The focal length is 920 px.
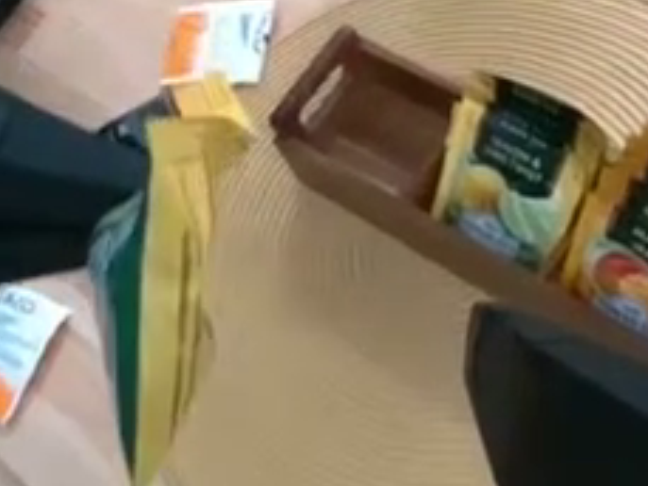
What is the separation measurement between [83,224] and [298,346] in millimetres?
360

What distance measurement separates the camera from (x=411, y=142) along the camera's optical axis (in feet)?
1.725

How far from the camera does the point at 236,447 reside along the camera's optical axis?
497 millimetres

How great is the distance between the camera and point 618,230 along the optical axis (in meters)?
0.405

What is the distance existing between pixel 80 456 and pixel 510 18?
35.3cm

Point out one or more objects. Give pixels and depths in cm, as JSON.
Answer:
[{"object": "tray", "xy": [386, 176], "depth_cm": 52.5}]

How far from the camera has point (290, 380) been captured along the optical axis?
0.504 metres

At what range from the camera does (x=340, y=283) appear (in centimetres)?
51.7

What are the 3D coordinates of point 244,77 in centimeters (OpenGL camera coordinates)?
(-5.2, 10.7, -59.1)

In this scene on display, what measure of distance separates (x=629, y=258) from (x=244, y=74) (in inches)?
10.96

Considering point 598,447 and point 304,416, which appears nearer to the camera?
point 598,447

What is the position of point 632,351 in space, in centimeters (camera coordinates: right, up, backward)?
(12.8, -4.6, -42.5)

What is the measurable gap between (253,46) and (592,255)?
10.75 inches

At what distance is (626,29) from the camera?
1.727 ft

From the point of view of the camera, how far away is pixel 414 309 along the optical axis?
499 mm

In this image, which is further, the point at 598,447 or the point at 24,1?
the point at 24,1

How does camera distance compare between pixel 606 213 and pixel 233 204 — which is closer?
pixel 606 213

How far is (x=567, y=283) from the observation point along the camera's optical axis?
1.431 ft
